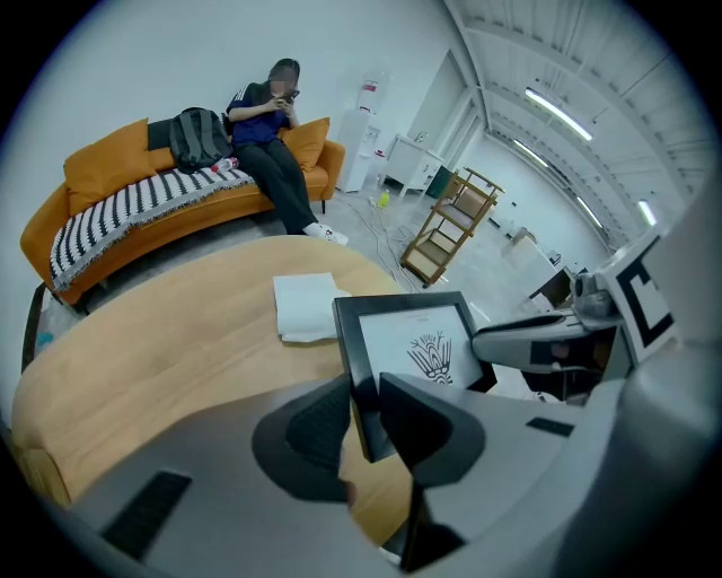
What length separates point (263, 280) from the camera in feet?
0.831

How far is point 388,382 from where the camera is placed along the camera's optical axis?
0.308ft

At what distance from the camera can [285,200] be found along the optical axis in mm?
699

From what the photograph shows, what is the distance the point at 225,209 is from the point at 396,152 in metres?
2.385

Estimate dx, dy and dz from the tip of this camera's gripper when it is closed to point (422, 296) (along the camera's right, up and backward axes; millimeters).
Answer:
(49, 48, -45)

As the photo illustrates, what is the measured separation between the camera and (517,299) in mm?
1777

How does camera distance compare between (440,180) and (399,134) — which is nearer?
(399,134)

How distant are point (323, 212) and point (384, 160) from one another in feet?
4.167

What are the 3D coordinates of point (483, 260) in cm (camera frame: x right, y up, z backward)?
(168.8, 42.2, -205.5)

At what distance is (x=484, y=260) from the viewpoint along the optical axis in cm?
208.2

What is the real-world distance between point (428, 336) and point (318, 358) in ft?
0.473

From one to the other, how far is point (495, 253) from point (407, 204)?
192.8 centimetres

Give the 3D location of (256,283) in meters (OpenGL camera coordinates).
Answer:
(-0.167, 0.010, -0.245)

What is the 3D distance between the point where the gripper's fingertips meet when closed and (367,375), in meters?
0.008

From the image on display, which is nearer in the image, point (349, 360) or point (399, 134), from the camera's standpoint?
point (349, 360)

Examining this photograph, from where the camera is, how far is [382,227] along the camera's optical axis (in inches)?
58.51

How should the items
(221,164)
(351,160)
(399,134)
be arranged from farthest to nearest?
1. (399,134)
2. (351,160)
3. (221,164)

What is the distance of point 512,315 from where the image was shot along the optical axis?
1.472 m

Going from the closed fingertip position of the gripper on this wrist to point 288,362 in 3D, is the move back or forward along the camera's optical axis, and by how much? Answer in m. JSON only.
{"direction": "forward", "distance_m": 0.086}

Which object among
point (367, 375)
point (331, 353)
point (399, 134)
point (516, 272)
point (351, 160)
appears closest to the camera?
point (367, 375)

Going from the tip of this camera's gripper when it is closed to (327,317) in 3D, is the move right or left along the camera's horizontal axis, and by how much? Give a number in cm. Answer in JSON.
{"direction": "left", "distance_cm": 5.1}

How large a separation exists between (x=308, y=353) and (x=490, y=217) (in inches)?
257.13

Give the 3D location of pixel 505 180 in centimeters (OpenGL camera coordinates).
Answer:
(427.8, 328.5, -361.2)

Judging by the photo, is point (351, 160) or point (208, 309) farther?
point (351, 160)

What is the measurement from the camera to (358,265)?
35.0cm

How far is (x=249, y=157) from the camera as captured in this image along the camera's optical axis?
0.638 meters

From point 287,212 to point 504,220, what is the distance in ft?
20.817
